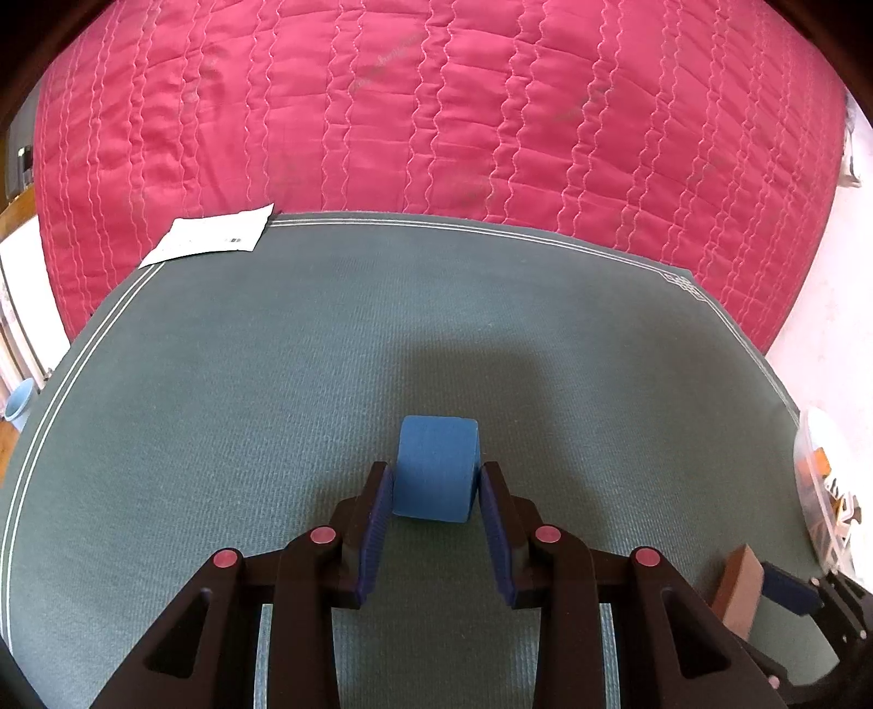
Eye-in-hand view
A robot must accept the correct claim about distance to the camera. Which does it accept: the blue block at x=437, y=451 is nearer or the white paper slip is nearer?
The blue block is nearer
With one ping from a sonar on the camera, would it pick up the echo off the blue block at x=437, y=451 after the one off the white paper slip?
No
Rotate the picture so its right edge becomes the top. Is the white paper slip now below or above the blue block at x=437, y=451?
Below
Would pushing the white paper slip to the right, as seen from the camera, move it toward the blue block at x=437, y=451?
Yes
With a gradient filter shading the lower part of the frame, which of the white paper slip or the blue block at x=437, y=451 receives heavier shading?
The blue block
